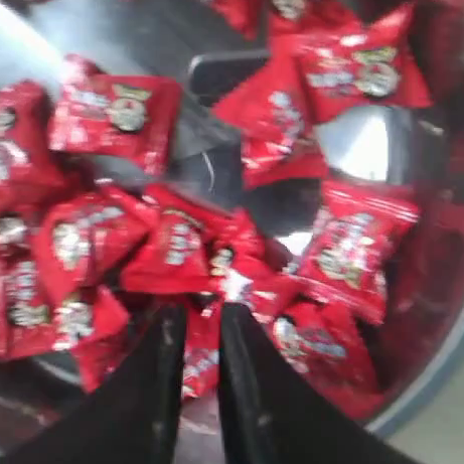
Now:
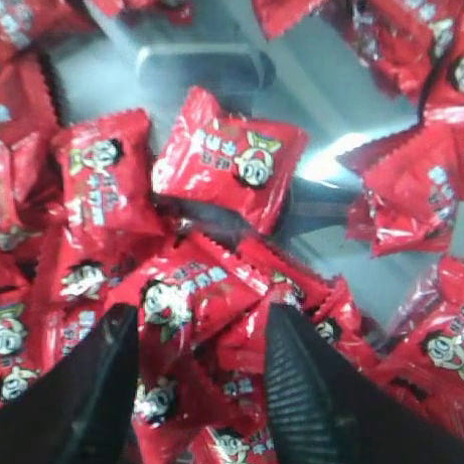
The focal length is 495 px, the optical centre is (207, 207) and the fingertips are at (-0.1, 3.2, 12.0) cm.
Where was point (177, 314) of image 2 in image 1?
[78, 246]
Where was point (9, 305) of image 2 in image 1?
out of view
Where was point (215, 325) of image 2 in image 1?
[115, 254]
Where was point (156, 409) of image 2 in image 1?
[80, 328]
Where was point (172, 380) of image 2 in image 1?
[87, 305]
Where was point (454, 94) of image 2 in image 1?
[283, 23]
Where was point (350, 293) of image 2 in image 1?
[253, 221]
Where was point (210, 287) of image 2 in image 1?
[104, 222]
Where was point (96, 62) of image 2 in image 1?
out of view
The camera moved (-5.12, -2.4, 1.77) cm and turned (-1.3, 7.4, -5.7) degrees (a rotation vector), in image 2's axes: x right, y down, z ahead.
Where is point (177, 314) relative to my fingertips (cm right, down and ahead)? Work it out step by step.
In image 1: (78, 246)
Lens distortion: small
Without the rotation = (78, 246) rotated by (1.3, -7.4, 5.7) degrees = (4, 219)
Disparity in x = 4 - 177 = -173 px
Pixels from centre = 4 - 207 = -203 px
Depth = (focal length · move right - pixels from centre · move ahead) / disparity = (495 · (-5.12) - (-203) · 1.77) / (-173) = (-2534.4 - (-359.31)) / (-173) = -2175.09 / (-173) = 12.6 cm
Right of the camera = (x - centre x) · depth / focal length = (177 - 207) · 12.6 / 495 = -0.8 cm
Down from the camera = (y - centre y) · depth / focal length = (314 - 207) · 12.6 / 495 = 2.7 cm
From the fingertips = (right, down, depth) - fingertips = (-0.8, 2.7, 12.6) - (-0.1, 3.2, 12.0) = (-0.7, -0.5, 0.6) cm
Is that point where the fingertips would close? maybe
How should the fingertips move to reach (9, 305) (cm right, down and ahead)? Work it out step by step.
In image 1: out of view, so can't triangulate
Depth ≈ 13.6 cm
Right of the camera = (x - centre x) · depth / focal length = (9 - 207) · 13.6 / 495 = -5.4 cm
Down from the camera = (y - centre y) · depth / focal length = (305 - 207) · 13.6 / 495 = 2.7 cm
From the fingertips = (right, down, depth) - fingertips = (-5.4, 2.7, 13.6) - (-0.1, 3.2, 12.0) = (-5.3, -0.5, 1.6) cm
Is that point where the fingertips would close? no
